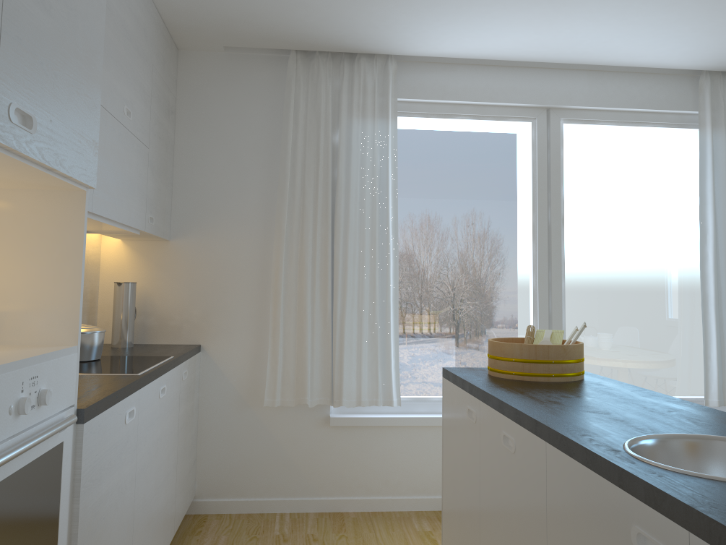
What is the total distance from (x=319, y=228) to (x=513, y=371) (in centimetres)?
166

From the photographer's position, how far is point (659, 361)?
162 inches

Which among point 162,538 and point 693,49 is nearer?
point 162,538

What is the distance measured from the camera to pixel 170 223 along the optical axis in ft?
12.3

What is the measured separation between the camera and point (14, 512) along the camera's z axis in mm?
1392

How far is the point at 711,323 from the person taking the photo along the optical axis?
3981mm

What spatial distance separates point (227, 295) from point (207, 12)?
5.17 ft

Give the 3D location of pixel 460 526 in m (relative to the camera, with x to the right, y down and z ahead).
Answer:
(0.37, 0.96, 2.49)

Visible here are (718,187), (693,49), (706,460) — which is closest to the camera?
(706,460)

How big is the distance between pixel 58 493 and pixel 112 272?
2.24 meters

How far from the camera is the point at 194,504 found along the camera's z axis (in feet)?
12.2

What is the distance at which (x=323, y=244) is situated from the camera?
3759mm

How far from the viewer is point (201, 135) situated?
377 cm

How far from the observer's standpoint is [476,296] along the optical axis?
13.1ft

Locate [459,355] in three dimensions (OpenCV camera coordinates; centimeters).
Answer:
(59, 51, 398)

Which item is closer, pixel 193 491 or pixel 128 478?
pixel 128 478

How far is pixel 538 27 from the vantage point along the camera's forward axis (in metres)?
3.37

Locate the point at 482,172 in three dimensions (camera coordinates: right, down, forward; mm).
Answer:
(761, -635, 4028)

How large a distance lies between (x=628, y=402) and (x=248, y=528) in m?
2.30

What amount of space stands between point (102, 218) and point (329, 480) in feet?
6.80

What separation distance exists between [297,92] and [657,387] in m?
2.90

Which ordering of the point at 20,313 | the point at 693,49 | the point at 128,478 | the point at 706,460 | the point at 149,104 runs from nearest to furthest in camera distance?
1. the point at 706,460
2. the point at 20,313
3. the point at 128,478
4. the point at 149,104
5. the point at 693,49
